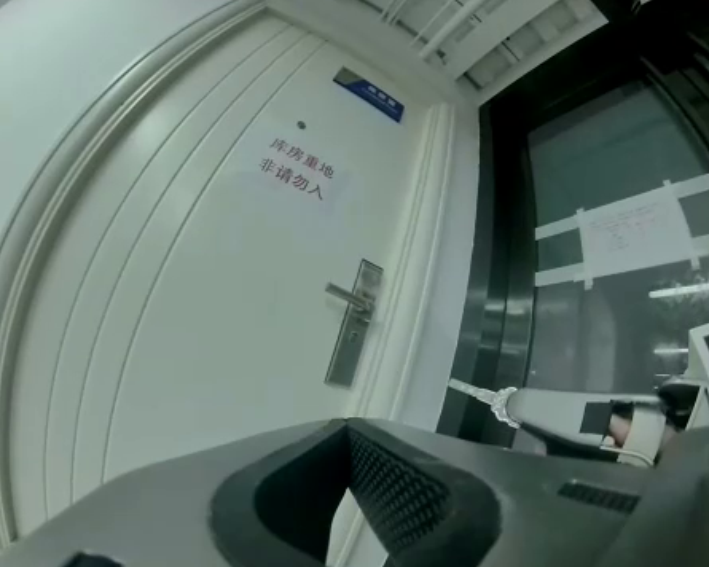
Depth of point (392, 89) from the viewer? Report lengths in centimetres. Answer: About 81.6 cm
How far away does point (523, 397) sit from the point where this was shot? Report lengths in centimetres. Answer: About 13.4 cm
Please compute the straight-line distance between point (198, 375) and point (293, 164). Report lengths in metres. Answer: About 0.554 m
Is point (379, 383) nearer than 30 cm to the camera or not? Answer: No
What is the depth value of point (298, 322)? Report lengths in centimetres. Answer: About 53.7 cm
